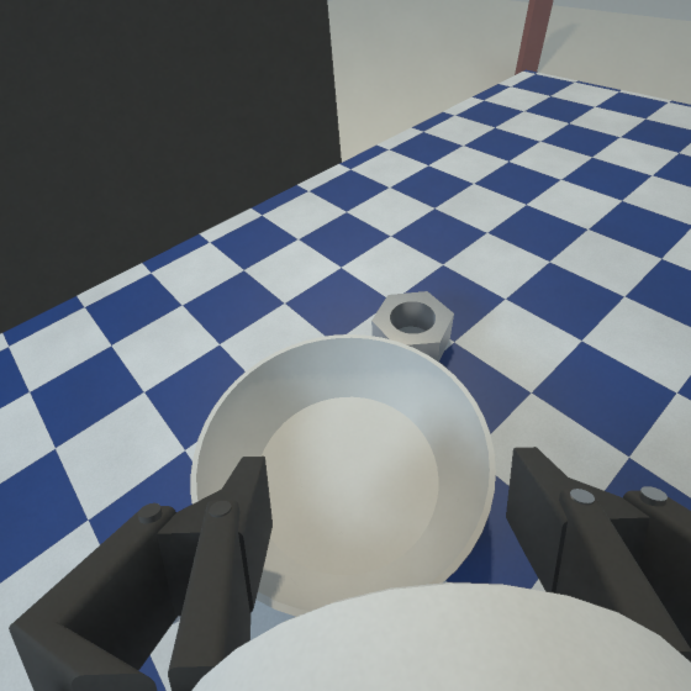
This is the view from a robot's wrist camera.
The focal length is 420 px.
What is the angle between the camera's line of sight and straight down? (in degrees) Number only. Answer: 41
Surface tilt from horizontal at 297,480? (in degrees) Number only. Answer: 0
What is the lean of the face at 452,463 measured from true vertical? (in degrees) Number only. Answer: 37
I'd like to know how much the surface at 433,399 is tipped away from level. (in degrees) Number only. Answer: 57
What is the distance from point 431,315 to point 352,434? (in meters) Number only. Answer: 0.068
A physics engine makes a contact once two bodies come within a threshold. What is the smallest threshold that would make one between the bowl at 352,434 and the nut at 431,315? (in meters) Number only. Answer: 0.012
